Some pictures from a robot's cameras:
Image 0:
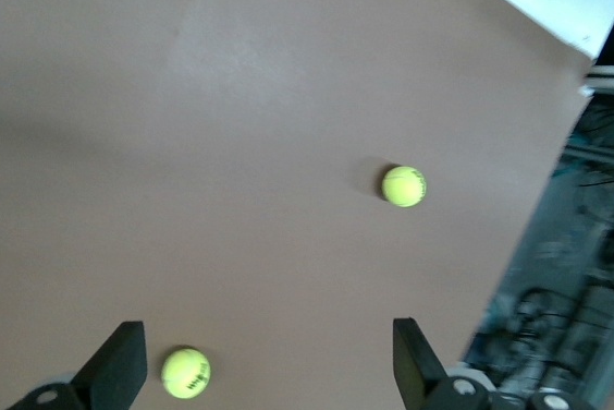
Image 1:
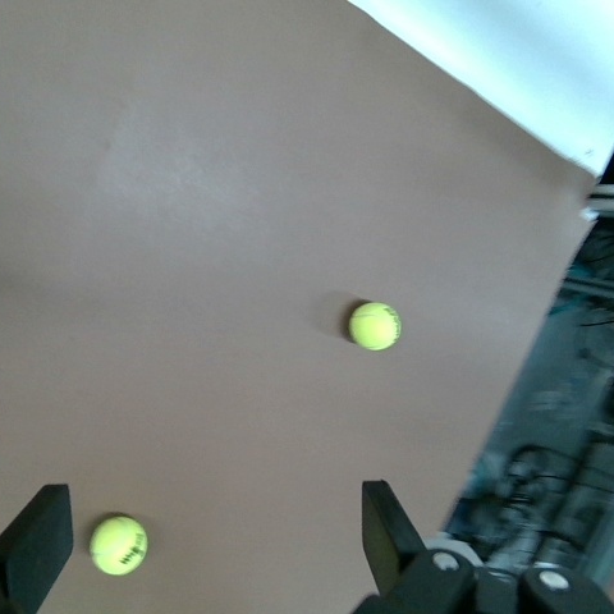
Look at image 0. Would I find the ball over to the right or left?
left
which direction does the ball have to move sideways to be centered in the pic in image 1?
right
